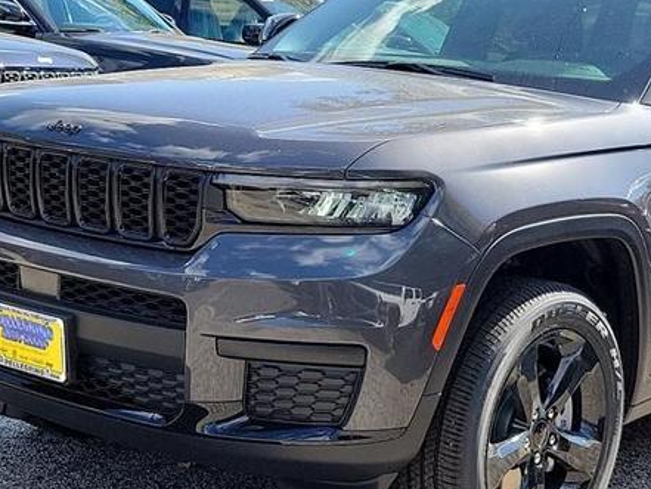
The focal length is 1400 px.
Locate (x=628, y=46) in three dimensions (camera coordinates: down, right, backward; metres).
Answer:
(-0.63, 0.96, -4.36)

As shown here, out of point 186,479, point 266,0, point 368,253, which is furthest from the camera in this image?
point 266,0

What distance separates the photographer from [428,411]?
3.47 meters

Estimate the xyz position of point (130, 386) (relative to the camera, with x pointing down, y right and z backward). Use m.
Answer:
(0.35, -0.48, -3.56)

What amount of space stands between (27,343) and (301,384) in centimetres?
81

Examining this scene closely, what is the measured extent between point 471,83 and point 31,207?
1384mm

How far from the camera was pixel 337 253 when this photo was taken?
131 inches

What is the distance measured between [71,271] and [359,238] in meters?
0.75

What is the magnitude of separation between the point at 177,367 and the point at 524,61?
1671mm

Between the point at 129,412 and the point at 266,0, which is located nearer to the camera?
the point at 129,412

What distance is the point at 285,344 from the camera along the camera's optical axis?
334 cm

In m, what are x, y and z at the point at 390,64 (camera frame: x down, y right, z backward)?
(-0.60, 0.22, -4.63)

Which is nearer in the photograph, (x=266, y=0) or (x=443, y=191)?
(x=443, y=191)

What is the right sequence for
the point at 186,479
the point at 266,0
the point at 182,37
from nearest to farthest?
the point at 186,479 → the point at 182,37 → the point at 266,0

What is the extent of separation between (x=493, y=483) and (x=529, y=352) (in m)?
0.36

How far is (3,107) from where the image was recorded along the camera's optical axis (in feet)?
13.1

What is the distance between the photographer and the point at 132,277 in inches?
136

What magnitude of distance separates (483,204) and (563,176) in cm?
37

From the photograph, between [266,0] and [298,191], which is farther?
[266,0]

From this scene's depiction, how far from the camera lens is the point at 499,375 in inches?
141

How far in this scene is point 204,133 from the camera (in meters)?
3.49

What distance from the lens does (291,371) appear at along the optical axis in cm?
338

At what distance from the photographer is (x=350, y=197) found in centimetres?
336
